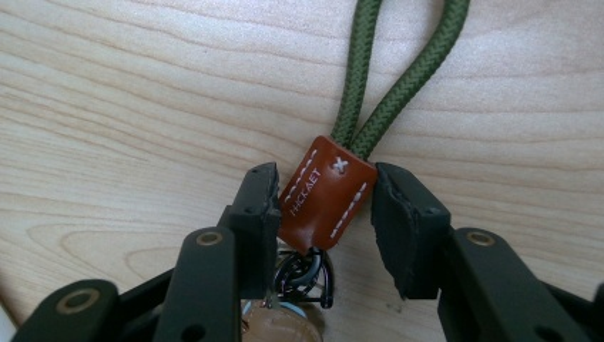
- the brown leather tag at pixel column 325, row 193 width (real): 2.0 cm
